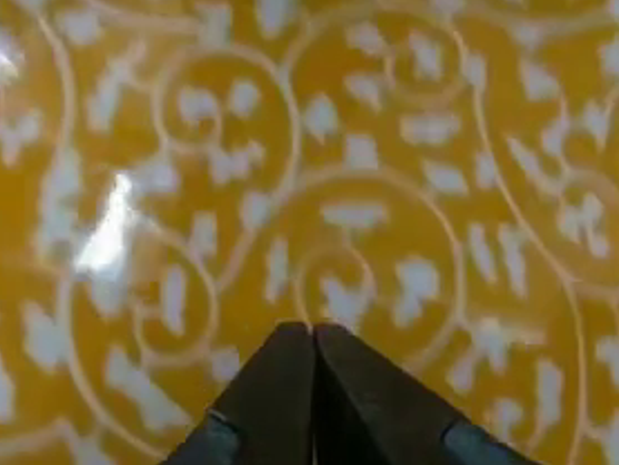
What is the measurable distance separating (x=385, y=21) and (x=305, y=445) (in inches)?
3.50

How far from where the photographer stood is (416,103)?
0.134 meters

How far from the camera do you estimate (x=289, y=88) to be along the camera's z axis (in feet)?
0.423

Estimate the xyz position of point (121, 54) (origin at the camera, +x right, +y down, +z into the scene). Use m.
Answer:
(-0.033, -0.031, 0.123)

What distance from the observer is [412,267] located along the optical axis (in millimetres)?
129

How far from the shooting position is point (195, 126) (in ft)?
0.410

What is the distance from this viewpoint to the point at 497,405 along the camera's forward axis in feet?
0.415

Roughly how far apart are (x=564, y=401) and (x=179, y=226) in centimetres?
7.2

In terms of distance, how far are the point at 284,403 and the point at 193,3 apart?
7.9 centimetres

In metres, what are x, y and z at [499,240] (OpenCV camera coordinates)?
(0.033, 0.001, 0.132)

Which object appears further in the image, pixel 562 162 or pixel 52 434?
pixel 562 162

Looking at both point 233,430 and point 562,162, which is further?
point 562,162

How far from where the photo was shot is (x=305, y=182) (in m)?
0.128

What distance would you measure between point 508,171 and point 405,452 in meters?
0.079

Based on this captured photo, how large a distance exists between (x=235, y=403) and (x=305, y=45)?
75mm

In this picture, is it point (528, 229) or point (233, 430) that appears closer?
point (233, 430)

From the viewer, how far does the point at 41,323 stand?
4.49 inches

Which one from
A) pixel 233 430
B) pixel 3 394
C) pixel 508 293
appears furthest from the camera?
pixel 508 293

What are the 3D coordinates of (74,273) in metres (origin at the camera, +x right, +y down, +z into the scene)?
(-0.039, 0.007, 0.117)

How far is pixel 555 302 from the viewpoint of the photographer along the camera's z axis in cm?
13.1

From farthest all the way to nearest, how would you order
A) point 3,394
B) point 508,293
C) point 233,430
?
1. point 508,293
2. point 3,394
3. point 233,430

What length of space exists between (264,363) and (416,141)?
0.060 meters

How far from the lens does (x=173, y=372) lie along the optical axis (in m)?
0.117
